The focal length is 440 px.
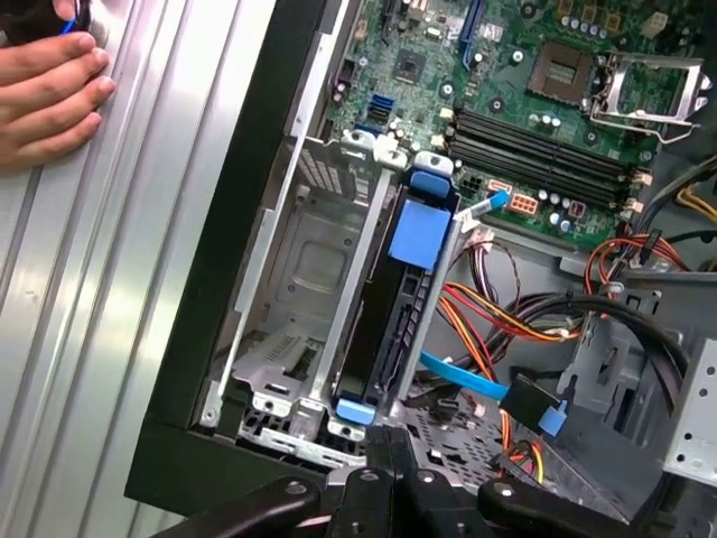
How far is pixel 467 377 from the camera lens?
0.243m

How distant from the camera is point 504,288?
34.9 centimetres

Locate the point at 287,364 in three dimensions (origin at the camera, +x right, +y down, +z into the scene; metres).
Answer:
(-0.040, 0.050, 0.247)

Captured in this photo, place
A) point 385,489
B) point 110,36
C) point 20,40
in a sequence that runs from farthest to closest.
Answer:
1. point 110,36
2. point 20,40
3. point 385,489

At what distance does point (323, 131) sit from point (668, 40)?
0.879 ft

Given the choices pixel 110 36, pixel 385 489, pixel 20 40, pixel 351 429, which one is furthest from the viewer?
pixel 110 36

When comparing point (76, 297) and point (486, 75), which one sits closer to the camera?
point (486, 75)

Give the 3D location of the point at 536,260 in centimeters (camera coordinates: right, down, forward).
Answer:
(14.0, -1.1, 34.8)

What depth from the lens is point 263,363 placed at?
0.233m

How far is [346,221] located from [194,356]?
0.195 metres

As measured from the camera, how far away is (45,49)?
31.5cm

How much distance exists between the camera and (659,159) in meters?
0.345

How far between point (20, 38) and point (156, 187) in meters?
0.133

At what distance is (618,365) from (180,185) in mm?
351

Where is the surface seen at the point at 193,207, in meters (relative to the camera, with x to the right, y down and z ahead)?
(-0.134, -0.054, 0.358)

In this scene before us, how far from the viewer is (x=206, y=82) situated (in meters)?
0.356

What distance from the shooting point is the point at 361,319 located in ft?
0.660

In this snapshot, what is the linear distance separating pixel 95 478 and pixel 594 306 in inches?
16.02

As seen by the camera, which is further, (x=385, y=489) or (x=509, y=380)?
(x=509, y=380)

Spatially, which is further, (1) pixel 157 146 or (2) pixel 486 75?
(1) pixel 157 146

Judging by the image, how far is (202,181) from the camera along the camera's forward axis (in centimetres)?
35.7

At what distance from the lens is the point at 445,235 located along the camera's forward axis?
205 mm

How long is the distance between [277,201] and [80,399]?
0.292 meters
